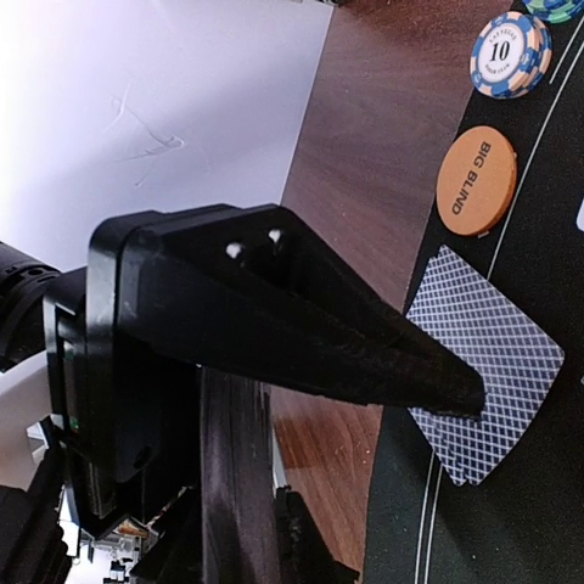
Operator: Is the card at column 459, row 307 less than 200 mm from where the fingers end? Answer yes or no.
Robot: yes
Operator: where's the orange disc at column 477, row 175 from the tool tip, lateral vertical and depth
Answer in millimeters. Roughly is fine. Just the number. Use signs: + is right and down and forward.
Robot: [95, -70, 93]
